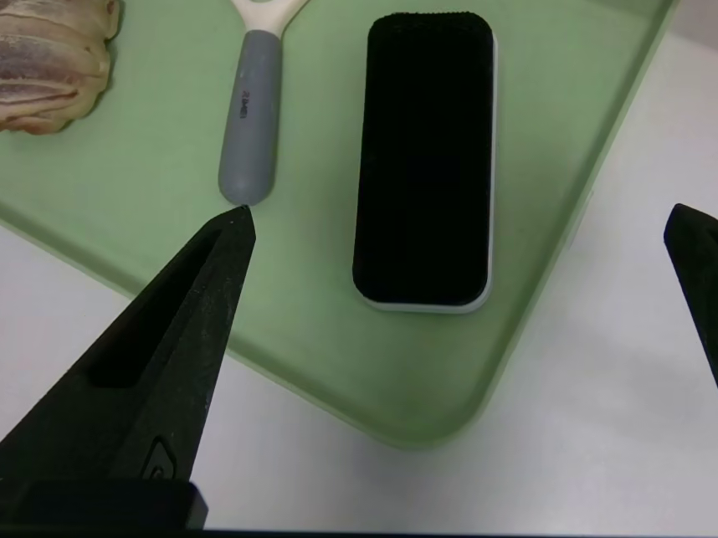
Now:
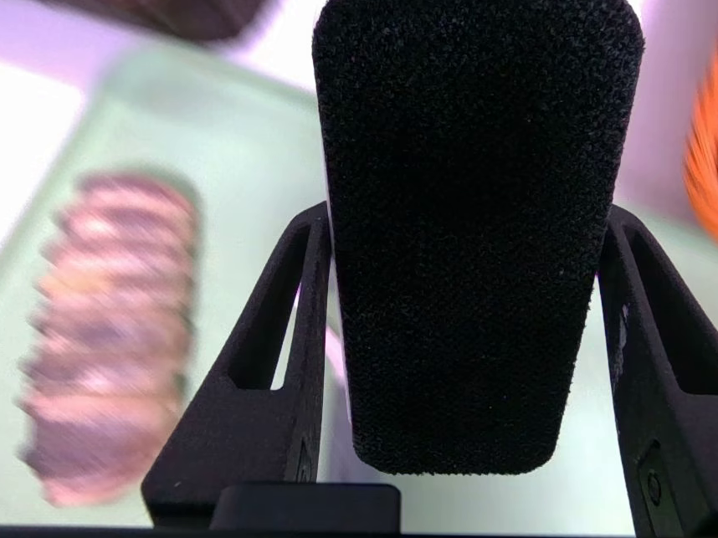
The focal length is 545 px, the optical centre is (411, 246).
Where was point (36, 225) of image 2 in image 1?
out of view
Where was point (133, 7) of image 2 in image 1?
out of view
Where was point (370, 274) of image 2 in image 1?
moved
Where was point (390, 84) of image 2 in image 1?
moved
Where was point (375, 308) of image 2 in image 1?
moved
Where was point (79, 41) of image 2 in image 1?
out of view
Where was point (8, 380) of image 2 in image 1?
out of view
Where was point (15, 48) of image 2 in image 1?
out of view
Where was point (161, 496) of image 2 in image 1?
on the gripper
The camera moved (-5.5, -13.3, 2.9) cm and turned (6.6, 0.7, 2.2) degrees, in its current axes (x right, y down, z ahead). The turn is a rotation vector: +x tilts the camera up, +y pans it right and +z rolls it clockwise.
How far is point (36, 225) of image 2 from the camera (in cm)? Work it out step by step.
Same point in image 1: out of view, so can't triangulate
Depth by eye ≈ 29.9 cm
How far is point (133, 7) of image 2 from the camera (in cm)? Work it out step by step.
Same point in image 1: out of view, so can't triangulate
Depth by eye ≈ 22.6 cm
